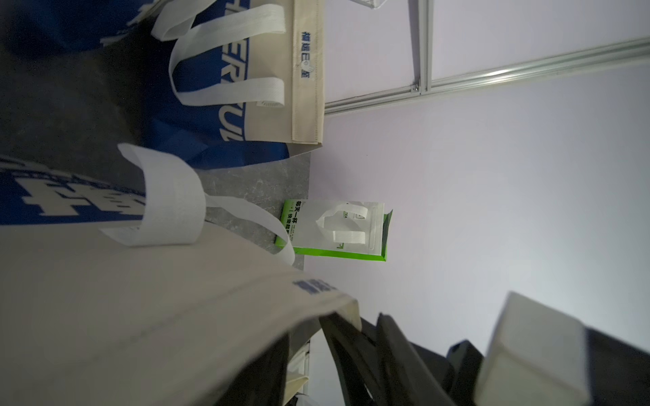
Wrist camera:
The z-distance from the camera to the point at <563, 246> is 22.6 in.
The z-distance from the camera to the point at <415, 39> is 23.2 in.
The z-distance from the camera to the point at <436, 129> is 28.6 in.
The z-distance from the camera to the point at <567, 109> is 24.0 in.
